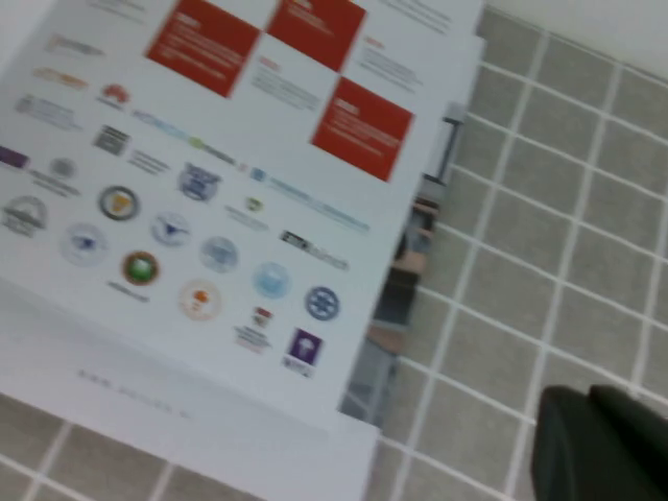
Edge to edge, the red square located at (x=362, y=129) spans 4.6 cm.
